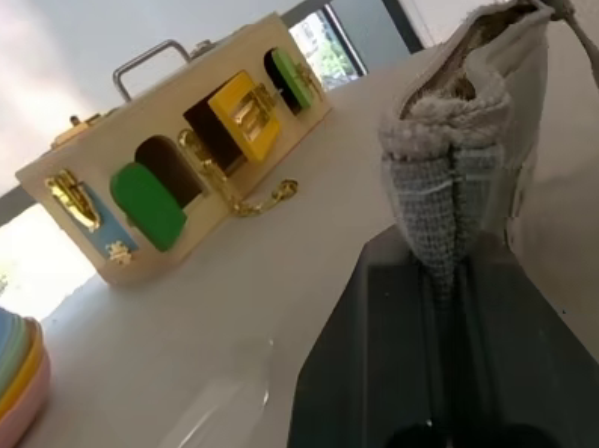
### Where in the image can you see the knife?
knife not visible

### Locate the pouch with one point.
column 468, row 135

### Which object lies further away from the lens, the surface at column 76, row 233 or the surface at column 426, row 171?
the surface at column 76, row 233

